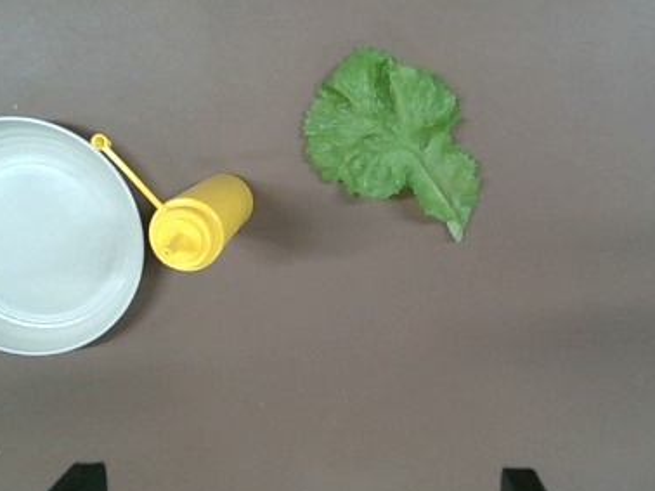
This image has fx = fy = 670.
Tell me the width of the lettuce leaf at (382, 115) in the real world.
14.2cm.
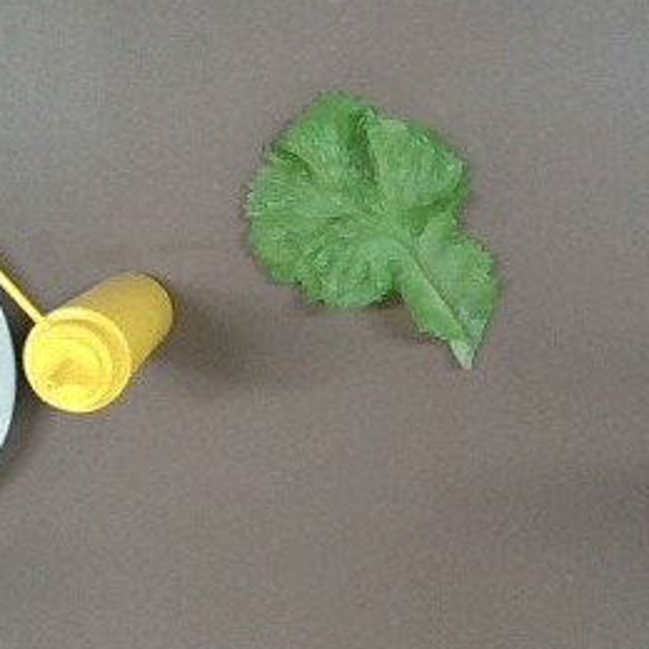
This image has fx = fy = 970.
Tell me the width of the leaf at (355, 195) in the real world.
14.3cm.
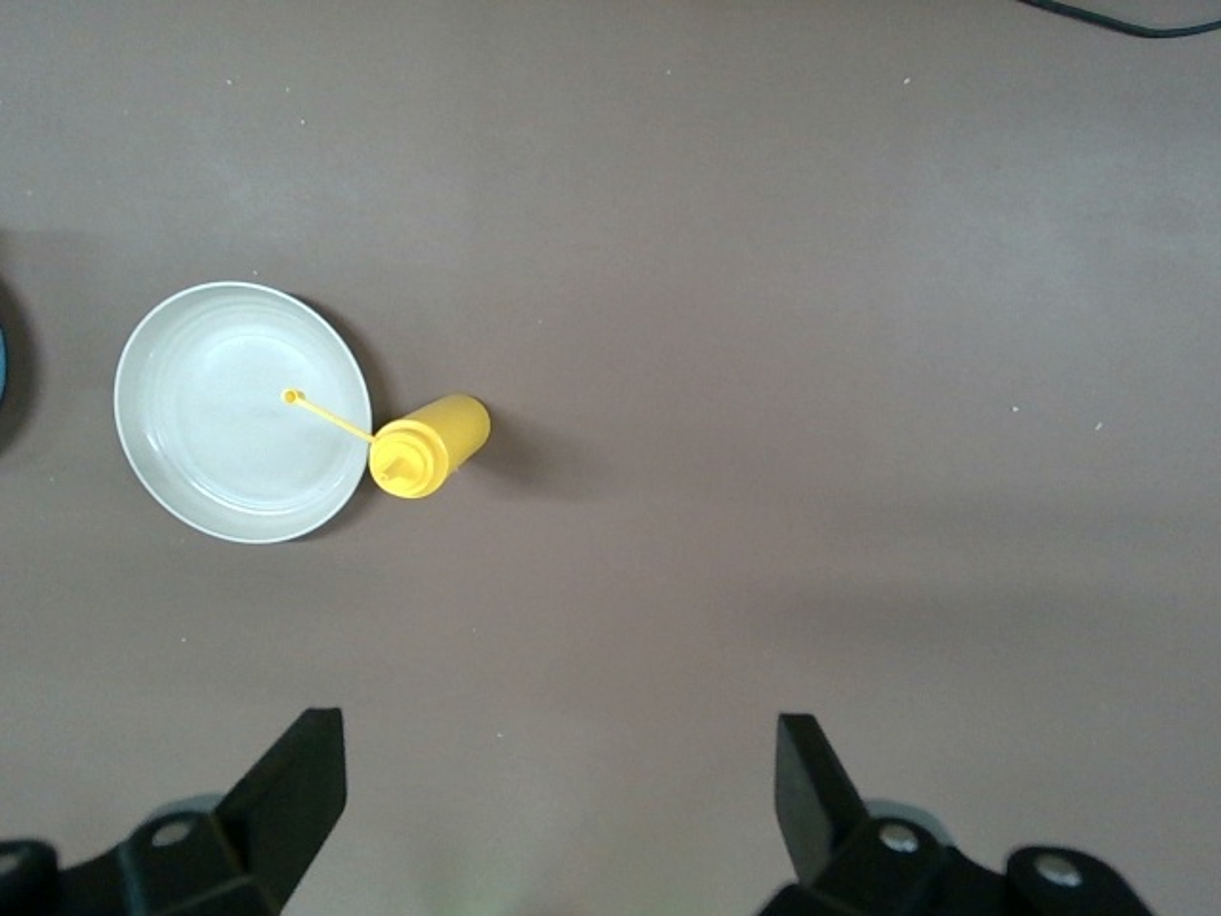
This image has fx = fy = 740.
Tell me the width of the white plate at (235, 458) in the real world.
19.4cm.
